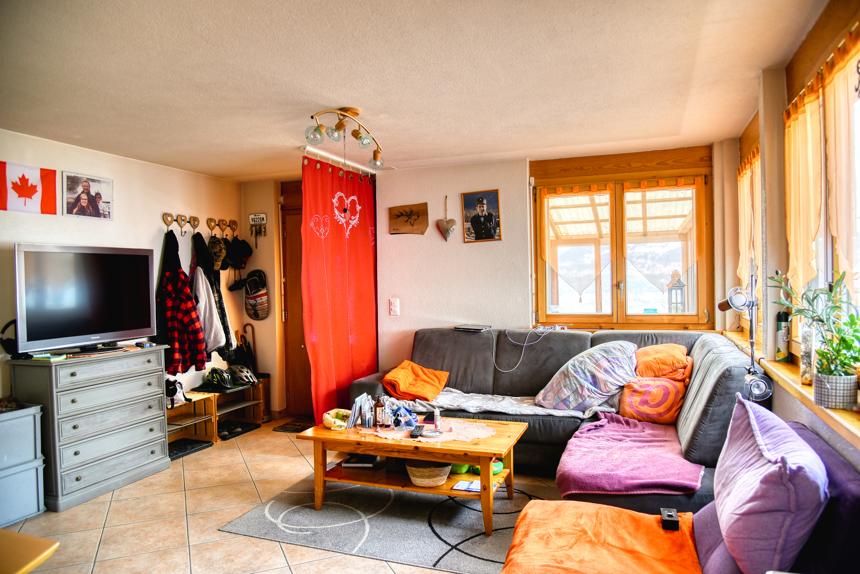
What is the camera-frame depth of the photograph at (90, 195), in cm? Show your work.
Edges: (63, 195), (113, 195)
True span across the view ≈ 34.7 cm
Span in the image = 113 - 63 = 50 px
Focal length ≈ 570 px
Depth = focal length × true span / span in the image = 570 × 34.7 / 50 = 395.6 cm
